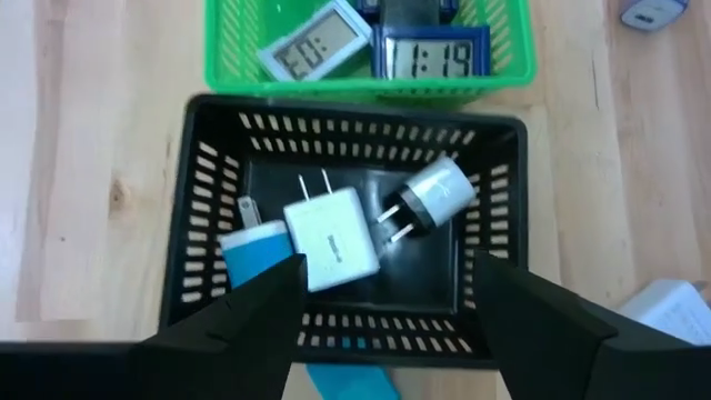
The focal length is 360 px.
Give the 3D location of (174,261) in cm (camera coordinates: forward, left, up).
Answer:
(14.9, 7.6, -2.4)

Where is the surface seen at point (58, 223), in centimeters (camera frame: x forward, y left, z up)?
(19.8, 16.8, -1.1)

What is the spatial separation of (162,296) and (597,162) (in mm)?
250

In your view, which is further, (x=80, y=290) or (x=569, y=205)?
(x=569, y=205)

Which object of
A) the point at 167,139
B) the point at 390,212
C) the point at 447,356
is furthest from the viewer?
the point at 167,139

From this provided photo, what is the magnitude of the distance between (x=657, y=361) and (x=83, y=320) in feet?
0.79

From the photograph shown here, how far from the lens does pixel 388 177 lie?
21.1 centimetres

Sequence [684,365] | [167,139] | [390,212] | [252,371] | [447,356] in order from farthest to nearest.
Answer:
[167,139] > [390,212] > [447,356] > [252,371] > [684,365]

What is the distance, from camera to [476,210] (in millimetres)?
194

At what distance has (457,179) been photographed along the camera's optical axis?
183mm

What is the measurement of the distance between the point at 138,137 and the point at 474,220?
19.7 cm

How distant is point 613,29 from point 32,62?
36.4 cm

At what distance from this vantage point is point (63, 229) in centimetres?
19.8

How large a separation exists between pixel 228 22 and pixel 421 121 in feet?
0.35

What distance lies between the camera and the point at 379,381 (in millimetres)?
183

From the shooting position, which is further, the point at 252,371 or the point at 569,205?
the point at 569,205

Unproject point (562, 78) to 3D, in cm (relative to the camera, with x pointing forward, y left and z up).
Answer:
(22.9, -13.1, 8.0)

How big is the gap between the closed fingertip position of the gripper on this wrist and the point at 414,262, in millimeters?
99

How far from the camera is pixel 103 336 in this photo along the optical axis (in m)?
0.19

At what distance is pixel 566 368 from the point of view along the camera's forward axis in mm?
65

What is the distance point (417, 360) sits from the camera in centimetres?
14.8

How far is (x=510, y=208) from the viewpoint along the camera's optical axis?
0.17 meters

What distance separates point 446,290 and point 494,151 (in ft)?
0.27

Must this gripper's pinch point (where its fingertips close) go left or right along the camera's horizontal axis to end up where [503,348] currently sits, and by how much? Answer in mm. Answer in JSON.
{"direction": "right", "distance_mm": 25}

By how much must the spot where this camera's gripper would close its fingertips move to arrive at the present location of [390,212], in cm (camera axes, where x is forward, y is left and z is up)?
(7.8, -0.6, 1.4)

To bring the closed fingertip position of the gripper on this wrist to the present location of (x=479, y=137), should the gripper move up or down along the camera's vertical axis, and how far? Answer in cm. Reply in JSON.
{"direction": "up", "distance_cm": 5.1}

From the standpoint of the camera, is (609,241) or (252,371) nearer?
(252,371)
